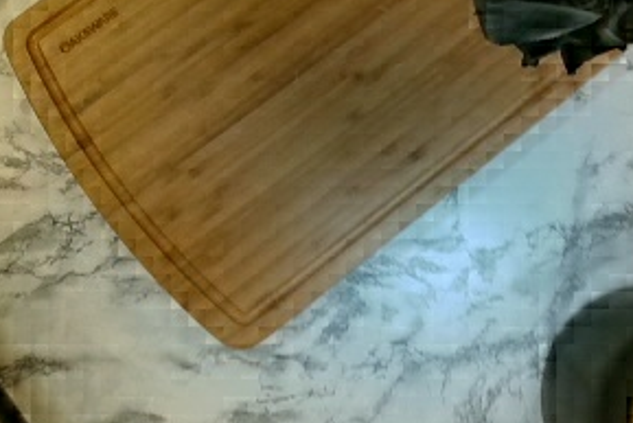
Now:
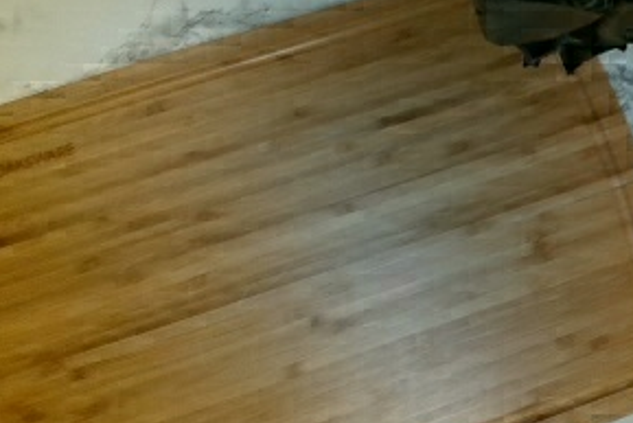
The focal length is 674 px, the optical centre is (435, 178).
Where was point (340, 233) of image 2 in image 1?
[350, 4]
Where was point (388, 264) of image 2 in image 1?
[395, 15]
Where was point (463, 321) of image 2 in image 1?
[466, 37]
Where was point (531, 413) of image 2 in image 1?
[538, 84]
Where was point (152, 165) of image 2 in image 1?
[184, 2]
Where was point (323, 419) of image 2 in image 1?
[389, 141]
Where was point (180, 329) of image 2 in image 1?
[258, 114]
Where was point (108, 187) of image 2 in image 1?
[157, 30]
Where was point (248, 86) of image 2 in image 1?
out of view
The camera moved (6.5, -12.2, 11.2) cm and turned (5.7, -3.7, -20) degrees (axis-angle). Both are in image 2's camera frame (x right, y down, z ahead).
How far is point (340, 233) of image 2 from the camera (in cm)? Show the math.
Same point in image 1: (350, 4)
Lens distortion: small
Without the rotation = (350, 4) rotated by (-5.7, 3.7, 20) degrees = (446, 63)
Shift in y = 63 - 233 = -170 px
Pixels from centre = 63 - 178 = -115 px
Depth = (focal length * move down - pixels from centre * move ahead) / shift = (674 * (-12.2) - (-115) * 11.2) / (-170) = (-8222.8 - (-1288)) / (-170) = -6934.8 / (-170) = 40.8 cm
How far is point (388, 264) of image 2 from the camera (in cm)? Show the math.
Same point in image 1: (395, 15)
Lens distortion: small
Without the rotation = (395, 15) rotated by (-5.7, 3.7, 20) degrees = (484, 87)
Shift in y = 87 - 264 = -177 px
Pixels from centre = 87 - 178 = -91 px
Depth = (focal length * move down - pixels from centre * move ahead) / shift = (674 * (-12.2) - (-91) * 11.2) / (-177) = (-8222.8 - (-1019.2)) / (-177) = -7203.6 / (-177) = 40.7 cm
